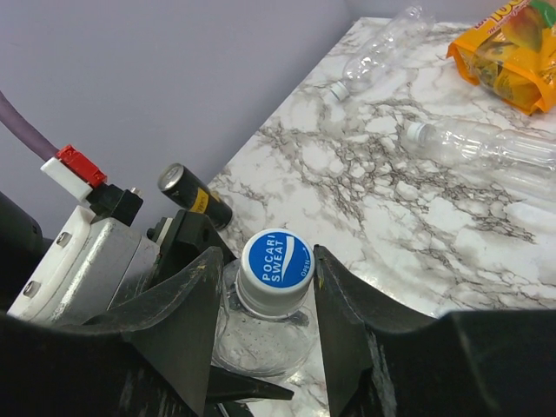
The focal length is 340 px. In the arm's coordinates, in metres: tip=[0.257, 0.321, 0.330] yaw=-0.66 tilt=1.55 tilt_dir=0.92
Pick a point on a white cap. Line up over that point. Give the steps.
White cap: at (276, 268)
Where the gripper would land: (266, 255)
Offset right in the image ≈ 0.010 m
Offset up in the image ≈ -0.015 m
Image right, in the arm's axes = (cos(yaw), sin(yaw)) = (cos(-0.66), sin(-0.66)) = (0.790, -0.613)
Image up, in the arm's axes = (-sin(yaw), cos(yaw)) = (0.613, 0.790)
Move = offset right * image right + offset up * image up = 0.010 * (0.790, -0.613) + (-0.015) * (0.613, 0.790) = (-0.001, -0.018) m
Goal = tip + move = (0.257, 0.321) + (-0.001, -0.018) = (0.256, 0.303) m
Length of the move = sqrt((-0.001)^2 + (-0.018)^2) = 0.018 m
Lined up before the move (within 0.02 m)? 0.018 < 0.02, so yes
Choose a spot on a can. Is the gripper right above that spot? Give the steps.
Can: at (180, 186)
Where the gripper would land: (266, 255)
Offset right in the image ≈ -0.263 m
Offset up in the image ≈ 0.292 m
Image right, in the arm's axes = (cos(yaw), sin(yaw)) = (cos(-0.66), sin(-0.66)) = (0.790, -0.613)
Image up, in the arm's axes = (-sin(yaw), cos(yaw)) = (0.613, 0.790)
Move = offset right * image right + offset up * image up = -0.263 * (0.790, -0.613) + 0.292 * (0.613, 0.790) = (-0.029, 0.392) m
Goal = tip + move = (0.257, 0.321) + (-0.029, 0.392) = (0.228, 0.713) m
Length of the move = sqrt((-0.029)^2 + 0.392^2) = 0.393 m
Lined up (within 0.02 m)? 0.393 >= 0.02, so no
